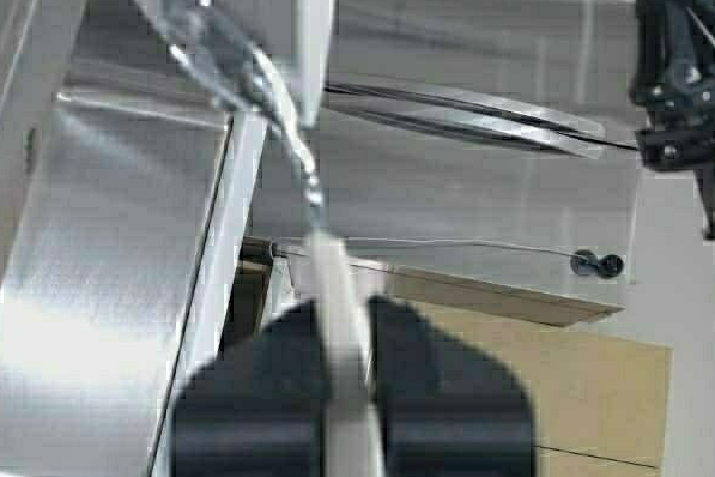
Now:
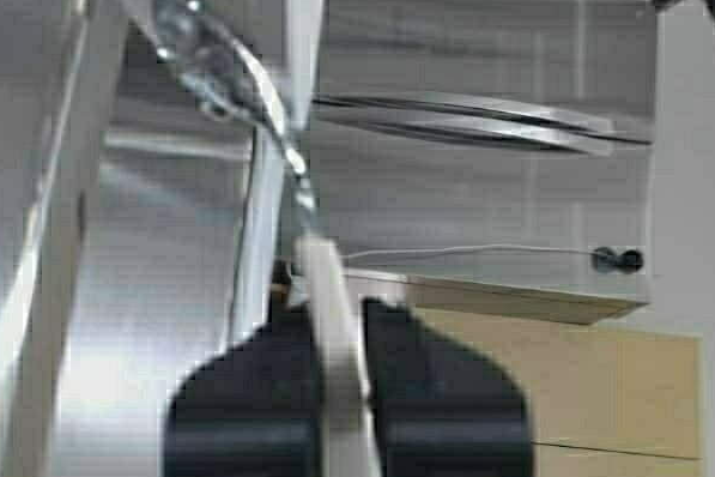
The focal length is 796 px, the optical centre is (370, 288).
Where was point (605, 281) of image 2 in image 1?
[584, 284]
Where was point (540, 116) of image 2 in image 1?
[534, 117]
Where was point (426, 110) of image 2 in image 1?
[422, 102]
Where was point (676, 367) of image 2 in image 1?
[649, 376]
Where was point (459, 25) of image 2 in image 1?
[461, 20]
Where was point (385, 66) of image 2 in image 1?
[384, 55]
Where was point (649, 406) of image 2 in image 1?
[620, 413]
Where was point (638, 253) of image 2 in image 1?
[618, 258]
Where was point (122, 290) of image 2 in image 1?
[89, 251]
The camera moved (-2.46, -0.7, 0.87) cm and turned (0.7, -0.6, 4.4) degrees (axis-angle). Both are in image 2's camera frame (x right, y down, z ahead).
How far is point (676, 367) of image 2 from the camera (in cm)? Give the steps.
In image 1: (649, 376)
Lens distortion: small
Corrected for the turn = (649, 376) rotated by (-0.7, 0.6, -4.4) degrees = (665, 364)
Disparity in x = 665 − 676 = -11 px
Pixels from centre = 665 − 370 = 295 px
Depth = (focal length × move right − pixels from centre × move ahead) / disparity = (796 × (-2.46) − 295 × 0.87) / (-11) = (-1958.16 − 256.65) / (-11) = -2214.81 / (-11) = 201.3 cm
